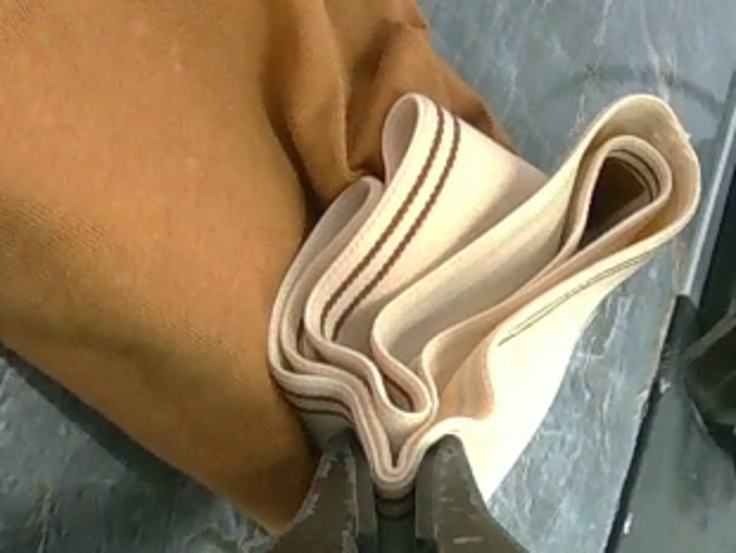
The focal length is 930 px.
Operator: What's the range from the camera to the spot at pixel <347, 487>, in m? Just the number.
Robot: 0.115
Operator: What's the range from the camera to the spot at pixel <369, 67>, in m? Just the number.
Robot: 0.163
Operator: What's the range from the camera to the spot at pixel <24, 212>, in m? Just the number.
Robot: 0.107
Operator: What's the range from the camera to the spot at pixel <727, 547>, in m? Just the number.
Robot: 0.301
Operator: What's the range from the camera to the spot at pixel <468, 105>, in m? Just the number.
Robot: 0.184
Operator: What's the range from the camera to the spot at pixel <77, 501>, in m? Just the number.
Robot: 0.124
